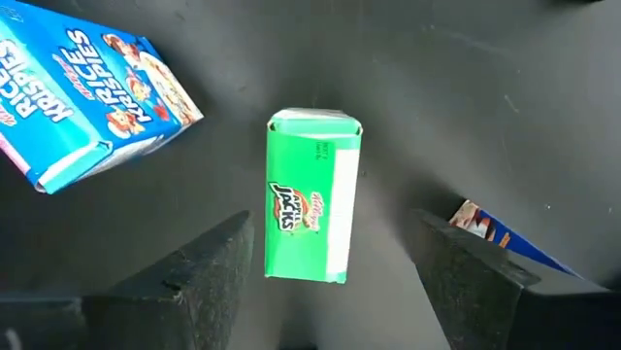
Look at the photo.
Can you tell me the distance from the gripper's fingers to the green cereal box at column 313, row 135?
3.6 centimetres

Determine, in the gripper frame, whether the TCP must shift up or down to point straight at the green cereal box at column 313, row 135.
up

